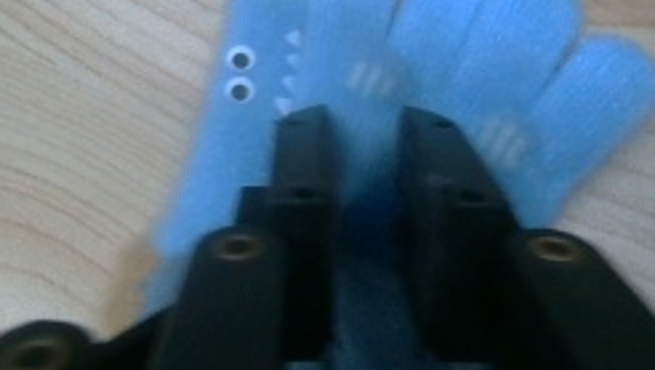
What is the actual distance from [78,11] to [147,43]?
0.020 meters

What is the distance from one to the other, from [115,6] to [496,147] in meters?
0.091

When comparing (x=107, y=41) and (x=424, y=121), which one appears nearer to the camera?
(x=424, y=121)

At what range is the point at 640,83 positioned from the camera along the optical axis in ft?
0.372

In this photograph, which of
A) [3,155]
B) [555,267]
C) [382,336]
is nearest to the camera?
[555,267]

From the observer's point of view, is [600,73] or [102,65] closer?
[600,73]

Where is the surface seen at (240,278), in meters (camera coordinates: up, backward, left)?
(-0.010, -0.066, 0.010)

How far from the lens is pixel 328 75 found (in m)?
0.101

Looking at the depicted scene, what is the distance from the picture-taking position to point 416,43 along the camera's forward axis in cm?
10.6

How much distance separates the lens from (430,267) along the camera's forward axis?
7.7cm

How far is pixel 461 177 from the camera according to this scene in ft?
0.260

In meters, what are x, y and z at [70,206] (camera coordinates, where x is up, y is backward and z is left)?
(-0.004, -0.115, 0.051)

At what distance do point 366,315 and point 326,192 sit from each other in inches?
0.95

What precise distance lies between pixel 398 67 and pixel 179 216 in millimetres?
47

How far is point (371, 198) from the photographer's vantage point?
0.097 metres

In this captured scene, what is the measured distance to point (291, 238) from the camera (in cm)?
7.5

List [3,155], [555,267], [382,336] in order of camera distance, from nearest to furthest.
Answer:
[555,267]
[382,336]
[3,155]

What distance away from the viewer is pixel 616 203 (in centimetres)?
11.5

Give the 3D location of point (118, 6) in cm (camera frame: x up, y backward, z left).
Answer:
(4.2, -13.0, 4.9)

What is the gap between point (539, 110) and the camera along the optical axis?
0.100 meters

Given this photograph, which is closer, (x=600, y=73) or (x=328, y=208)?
(x=328, y=208)

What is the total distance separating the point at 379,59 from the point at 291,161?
0.031 m

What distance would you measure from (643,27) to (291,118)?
0.284ft
